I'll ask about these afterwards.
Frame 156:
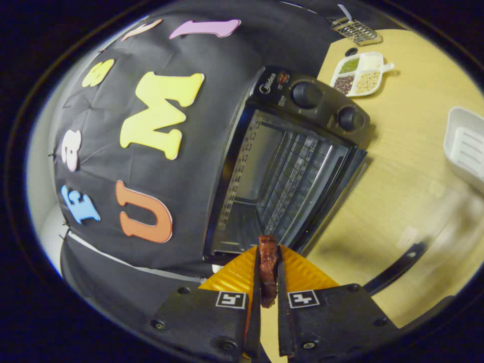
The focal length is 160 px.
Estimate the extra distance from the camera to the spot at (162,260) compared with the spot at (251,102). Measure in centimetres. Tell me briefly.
Looks like 52.2 centimeters.
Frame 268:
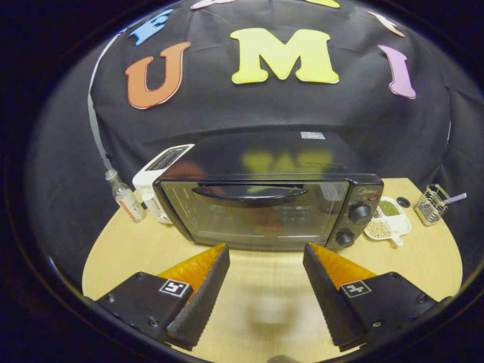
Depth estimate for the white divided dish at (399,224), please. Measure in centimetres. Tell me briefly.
Depth: 24.0 centimeters.
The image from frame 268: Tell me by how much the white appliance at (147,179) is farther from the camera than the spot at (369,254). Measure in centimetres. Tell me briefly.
Something like 9.5 centimeters.
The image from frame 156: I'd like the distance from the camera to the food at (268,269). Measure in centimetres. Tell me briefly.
Around 10.0 centimeters.
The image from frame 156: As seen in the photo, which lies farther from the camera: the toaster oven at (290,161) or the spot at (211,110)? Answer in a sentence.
The spot at (211,110) is more distant.
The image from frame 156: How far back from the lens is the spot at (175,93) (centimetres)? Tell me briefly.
Estimated at 47.7 centimeters.
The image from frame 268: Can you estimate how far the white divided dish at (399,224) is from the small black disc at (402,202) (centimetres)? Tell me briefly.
Around 12.4 centimeters, point to point.
